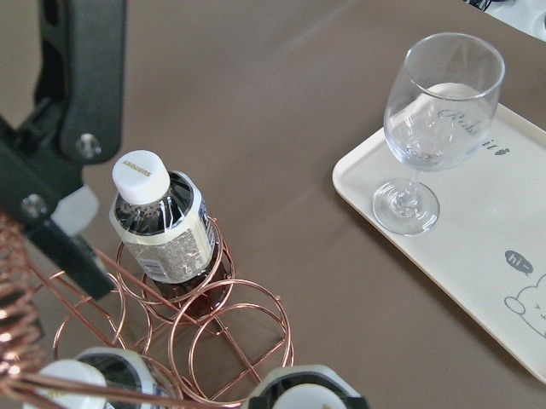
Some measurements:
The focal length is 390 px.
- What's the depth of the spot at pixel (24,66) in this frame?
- About 63.2 centimetres
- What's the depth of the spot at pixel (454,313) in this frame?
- About 37.1 centimetres
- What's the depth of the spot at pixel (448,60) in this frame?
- About 28.0 centimetres
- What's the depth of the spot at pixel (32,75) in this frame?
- About 61.8 centimetres
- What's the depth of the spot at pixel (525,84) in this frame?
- About 49.2 centimetres
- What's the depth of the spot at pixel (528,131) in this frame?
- About 45.1 centimetres
